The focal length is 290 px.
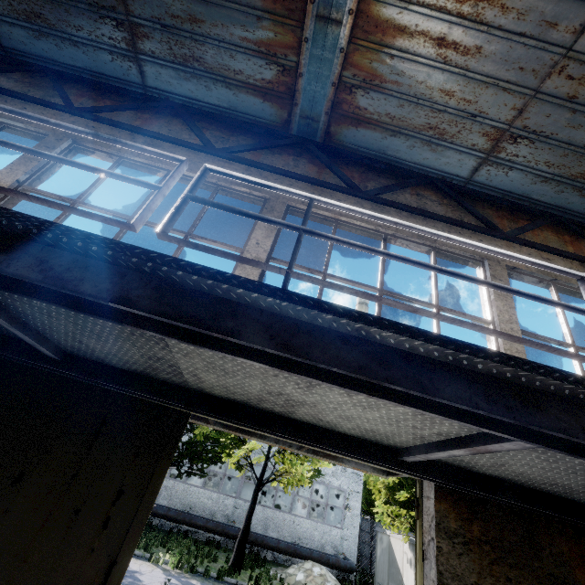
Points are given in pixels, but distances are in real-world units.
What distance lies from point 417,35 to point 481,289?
4302mm

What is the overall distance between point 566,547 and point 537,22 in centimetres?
671

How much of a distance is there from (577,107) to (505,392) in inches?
248

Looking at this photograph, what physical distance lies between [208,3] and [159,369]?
6.03 m

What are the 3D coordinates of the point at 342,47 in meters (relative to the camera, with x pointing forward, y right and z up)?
(5.02, 0.85, 4.21)

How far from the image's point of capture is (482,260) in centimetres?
535

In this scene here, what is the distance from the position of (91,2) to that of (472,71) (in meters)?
6.78

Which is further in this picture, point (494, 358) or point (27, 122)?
point (27, 122)

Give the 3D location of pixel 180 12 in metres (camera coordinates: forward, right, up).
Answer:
(5.11, -1.96, 4.89)

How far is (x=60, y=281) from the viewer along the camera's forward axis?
122 centimetres

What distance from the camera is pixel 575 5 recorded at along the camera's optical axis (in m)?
4.01

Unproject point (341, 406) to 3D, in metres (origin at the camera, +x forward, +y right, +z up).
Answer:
(2.23, 0.37, -0.87)

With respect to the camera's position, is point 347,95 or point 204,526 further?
point 204,526

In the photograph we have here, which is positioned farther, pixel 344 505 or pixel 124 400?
pixel 344 505

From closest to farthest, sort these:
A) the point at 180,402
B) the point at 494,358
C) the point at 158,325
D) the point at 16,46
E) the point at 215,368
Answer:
the point at 494,358 → the point at 158,325 → the point at 215,368 → the point at 180,402 → the point at 16,46

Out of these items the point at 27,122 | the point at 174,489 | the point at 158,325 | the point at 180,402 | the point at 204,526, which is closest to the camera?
the point at 158,325

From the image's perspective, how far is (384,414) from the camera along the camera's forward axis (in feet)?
7.02

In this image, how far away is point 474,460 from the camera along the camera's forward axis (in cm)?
260

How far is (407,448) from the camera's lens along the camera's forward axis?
2793 millimetres

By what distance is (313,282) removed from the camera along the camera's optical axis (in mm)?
1354

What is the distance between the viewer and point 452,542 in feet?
9.63

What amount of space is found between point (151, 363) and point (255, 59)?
5.76 metres

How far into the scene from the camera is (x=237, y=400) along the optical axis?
2920 millimetres
